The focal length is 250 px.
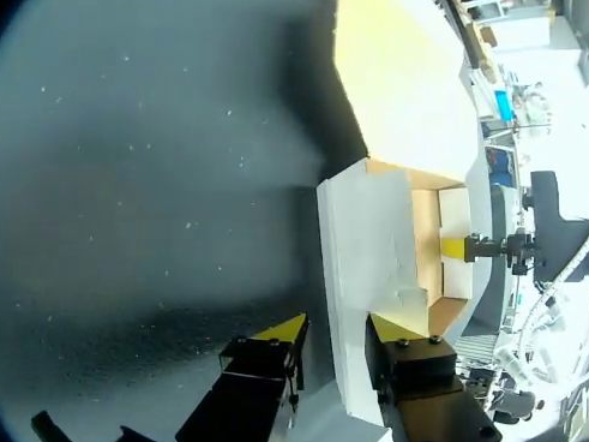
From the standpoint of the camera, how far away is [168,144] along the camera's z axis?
10.1cm

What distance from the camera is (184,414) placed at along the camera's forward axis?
0.306 feet

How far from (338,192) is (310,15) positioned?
5.93 inches

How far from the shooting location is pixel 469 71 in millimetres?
865

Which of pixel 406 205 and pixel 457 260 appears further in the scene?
pixel 457 260

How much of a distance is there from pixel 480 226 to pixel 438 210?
277 mm

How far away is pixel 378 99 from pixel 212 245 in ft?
0.371

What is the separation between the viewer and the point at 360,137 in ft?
0.596

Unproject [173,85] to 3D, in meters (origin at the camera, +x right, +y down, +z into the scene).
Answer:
(-0.062, -0.064, 0.100)

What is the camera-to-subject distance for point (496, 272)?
33.56 inches

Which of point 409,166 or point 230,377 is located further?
point 409,166

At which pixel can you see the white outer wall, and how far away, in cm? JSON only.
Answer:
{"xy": [365, 257], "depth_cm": 12.0}

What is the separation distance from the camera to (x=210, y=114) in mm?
113

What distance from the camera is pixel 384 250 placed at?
0.366 ft

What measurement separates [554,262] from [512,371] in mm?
1707

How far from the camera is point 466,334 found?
3.188 ft

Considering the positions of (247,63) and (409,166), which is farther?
(409,166)

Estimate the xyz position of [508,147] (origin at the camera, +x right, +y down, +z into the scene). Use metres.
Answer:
(3.189, -1.198, 2.719)
